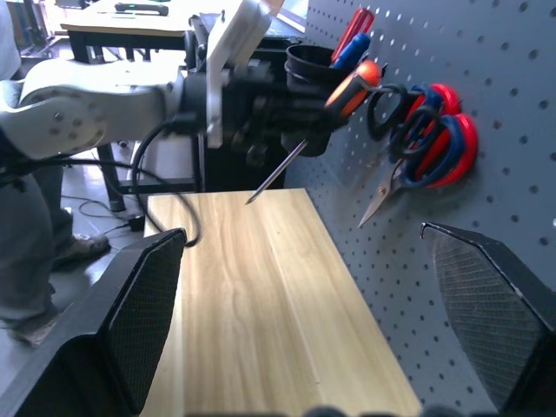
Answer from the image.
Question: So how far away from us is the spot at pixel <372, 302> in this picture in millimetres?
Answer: Somewhere near 425 millimetres.

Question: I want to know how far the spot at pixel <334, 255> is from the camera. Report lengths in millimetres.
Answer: It's 511 millimetres away.

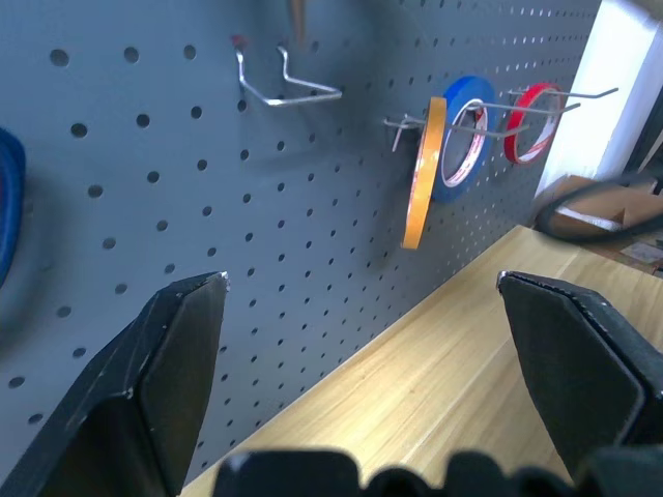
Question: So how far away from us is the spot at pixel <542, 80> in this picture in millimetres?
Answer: Somewhere near 456 millimetres.

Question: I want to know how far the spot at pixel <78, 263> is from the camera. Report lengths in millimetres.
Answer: It's 170 millimetres away.

